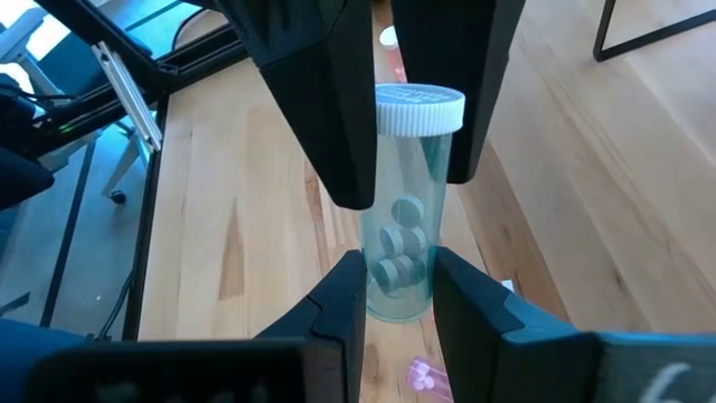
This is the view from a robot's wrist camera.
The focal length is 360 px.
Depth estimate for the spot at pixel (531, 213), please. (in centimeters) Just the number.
29.3

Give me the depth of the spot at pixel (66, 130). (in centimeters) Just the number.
58.8

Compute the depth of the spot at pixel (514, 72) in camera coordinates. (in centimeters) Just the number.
35.7

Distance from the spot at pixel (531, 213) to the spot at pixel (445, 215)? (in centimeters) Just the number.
6.9

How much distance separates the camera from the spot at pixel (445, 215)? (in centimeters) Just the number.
31.8

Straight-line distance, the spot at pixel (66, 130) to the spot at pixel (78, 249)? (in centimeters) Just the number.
144.9

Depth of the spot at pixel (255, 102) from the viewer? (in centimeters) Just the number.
47.2

